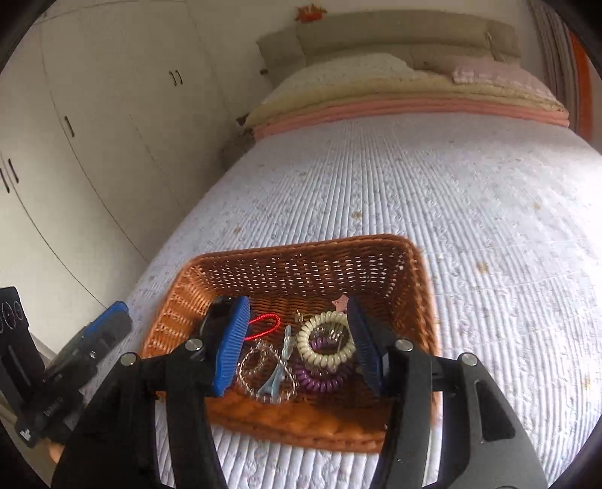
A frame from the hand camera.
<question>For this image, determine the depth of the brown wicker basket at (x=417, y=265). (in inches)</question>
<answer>~7.2 inches</answer>
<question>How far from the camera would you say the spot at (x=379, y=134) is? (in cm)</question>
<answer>~63.1 centimetres</answer>
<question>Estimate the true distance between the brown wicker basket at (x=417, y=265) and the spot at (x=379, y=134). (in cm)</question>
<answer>~59.4 centimetres</answer>
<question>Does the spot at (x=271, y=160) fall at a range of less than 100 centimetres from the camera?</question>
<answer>Yes</answer>
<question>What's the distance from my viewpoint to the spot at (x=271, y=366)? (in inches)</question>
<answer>~7.8 inches</answer>
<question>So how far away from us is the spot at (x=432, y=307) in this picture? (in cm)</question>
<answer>~15.0 centimetres</answer>
